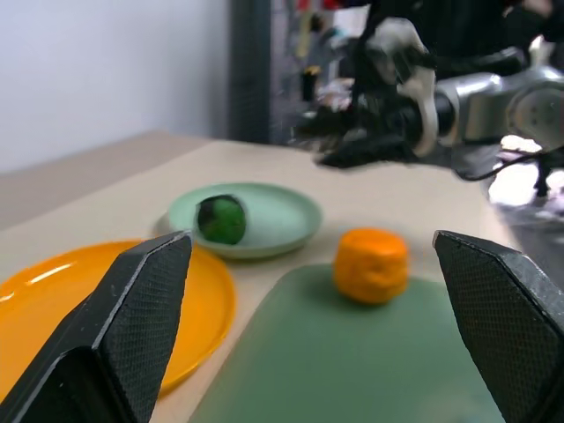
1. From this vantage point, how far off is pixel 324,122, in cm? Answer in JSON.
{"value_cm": 34}
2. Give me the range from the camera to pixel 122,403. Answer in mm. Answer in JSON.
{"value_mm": 61}
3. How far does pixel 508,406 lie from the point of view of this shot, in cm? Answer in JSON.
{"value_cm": 7}
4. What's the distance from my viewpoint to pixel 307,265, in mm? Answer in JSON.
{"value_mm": 368}
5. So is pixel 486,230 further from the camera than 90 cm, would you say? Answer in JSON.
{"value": false}
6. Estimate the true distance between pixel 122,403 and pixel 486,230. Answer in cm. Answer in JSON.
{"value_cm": 52}
